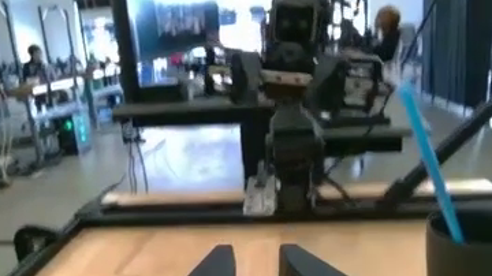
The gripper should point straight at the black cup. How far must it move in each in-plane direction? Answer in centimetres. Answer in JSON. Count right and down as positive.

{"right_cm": 18.4, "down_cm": 11.3}

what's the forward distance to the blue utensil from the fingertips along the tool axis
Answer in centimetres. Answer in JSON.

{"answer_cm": 18.1}

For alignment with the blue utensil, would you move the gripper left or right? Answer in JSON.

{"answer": "right"}

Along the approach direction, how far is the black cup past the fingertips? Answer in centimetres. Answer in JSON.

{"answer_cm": 18.4}

